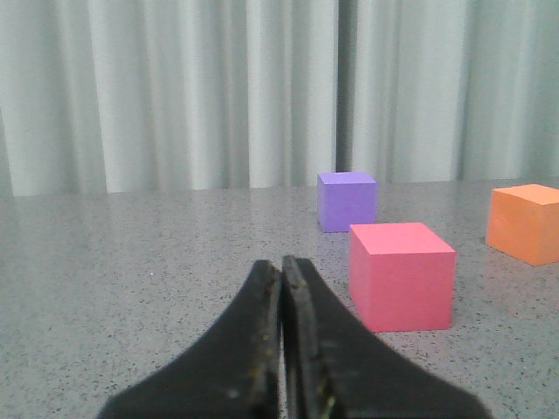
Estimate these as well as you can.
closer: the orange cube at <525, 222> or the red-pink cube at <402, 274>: The red-pink cube
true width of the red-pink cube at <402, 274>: 8.2 cm
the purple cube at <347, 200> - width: 7.2 cm
